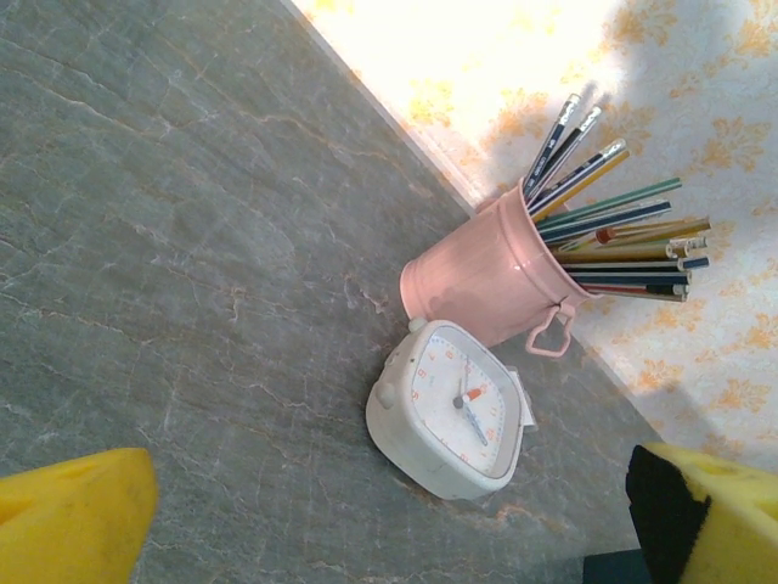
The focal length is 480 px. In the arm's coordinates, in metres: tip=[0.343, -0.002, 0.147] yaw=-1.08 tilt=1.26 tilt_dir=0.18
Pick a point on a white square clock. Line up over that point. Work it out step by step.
White square clock: pixel (451, 406)
Spot straight below the gripper: (131, 564)
Error right in the picture: about 0.140 m
Error up in the picture: about 0.095 m
Picture right, in the arm's axes = (cos(yaw), sin(yaw)) = (cos(-1.08), sin(-1.08)) = (0.471, -0.882)
Picture up, in the arm's axes = (-sin(yaw), cos(yaw)) = (0.882, 0.471)
Move = error right * picture right + error up * picture up = 0.140 * (0.471, -0.882) + 0.095 * (0.882, 0.471) = (0.150, -0.079) m
New position = tip + move = (0.343, -0.002) + (0.150, -0.079) = (0.493, -0.081) m
Distance to move = sqrt(0.150^2 + (-0.079)^2) = 0.170 m
Lined up already (within 0.02 m)? 0.170 >= 0.02, so no
